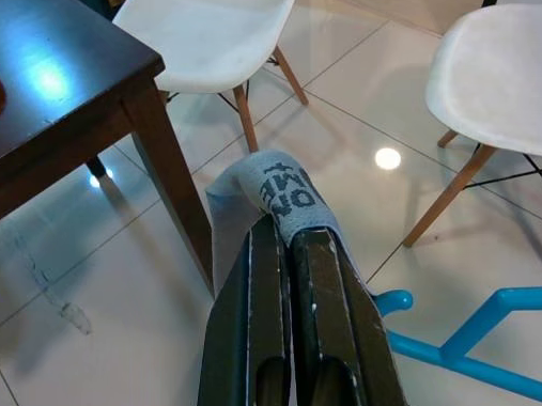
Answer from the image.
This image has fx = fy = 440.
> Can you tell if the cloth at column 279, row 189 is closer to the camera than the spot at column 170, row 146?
Yes
